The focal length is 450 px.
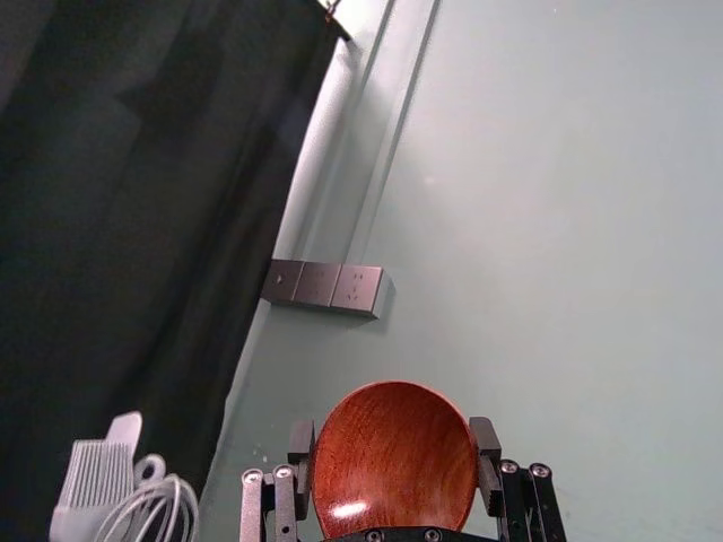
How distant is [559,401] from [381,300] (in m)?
0.326

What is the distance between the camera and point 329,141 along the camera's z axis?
104.7 cm

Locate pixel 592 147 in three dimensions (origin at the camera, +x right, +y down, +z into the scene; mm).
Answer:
(394, -212, 749)

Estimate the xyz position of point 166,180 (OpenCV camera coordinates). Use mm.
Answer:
(-351, -166, 801)

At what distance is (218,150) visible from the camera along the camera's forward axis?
2.864 ft

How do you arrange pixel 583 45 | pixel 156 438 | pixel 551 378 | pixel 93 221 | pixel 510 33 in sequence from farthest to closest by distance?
pixel 510 33
pixel 583 45
pixel 156 438
pixel 93 221
pixel 551 378

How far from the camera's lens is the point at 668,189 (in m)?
0.668

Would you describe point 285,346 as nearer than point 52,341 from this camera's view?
No

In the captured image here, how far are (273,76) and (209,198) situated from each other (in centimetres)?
32.9

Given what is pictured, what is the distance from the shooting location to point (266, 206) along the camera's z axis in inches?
37.28

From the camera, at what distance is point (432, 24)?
1047 millimetres

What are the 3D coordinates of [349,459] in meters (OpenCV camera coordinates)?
(-0.004, 0.069, 0.164)

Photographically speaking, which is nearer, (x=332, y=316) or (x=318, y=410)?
(x=318, y=410)

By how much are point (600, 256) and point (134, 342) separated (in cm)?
77.2

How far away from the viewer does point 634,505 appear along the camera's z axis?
543mm

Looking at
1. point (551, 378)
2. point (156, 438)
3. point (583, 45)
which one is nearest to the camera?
point (551, 378)

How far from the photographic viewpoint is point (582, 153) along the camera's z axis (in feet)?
2.473

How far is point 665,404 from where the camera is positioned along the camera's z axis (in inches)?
22.39

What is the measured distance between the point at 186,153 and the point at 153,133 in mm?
66

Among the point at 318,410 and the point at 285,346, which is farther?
the point at 285,346

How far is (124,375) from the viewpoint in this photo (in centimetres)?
75.0

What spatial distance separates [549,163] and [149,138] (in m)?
0.705

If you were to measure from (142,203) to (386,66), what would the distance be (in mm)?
648
